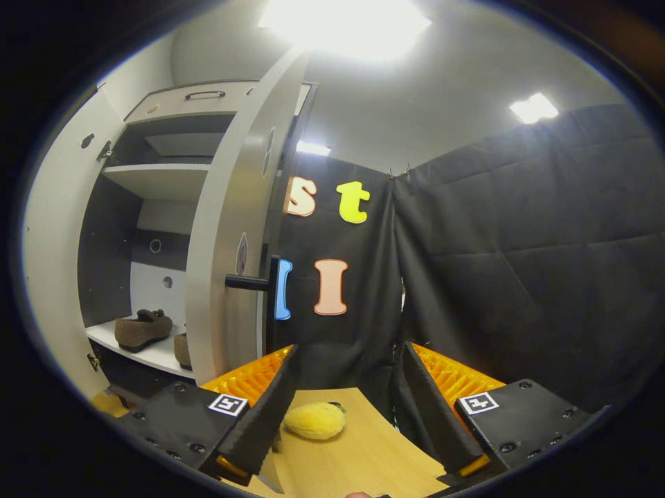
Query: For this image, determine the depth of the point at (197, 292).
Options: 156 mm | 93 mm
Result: 93 mm
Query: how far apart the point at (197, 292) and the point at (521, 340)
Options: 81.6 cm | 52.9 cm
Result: 81.6 cm
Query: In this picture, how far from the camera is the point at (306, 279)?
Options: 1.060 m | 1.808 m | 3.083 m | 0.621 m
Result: 1.060 m
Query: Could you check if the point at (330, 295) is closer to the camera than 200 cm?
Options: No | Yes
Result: Yes
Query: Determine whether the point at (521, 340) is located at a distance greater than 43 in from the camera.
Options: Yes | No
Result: No
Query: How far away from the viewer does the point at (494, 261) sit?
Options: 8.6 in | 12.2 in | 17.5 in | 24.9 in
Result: 24.9 in
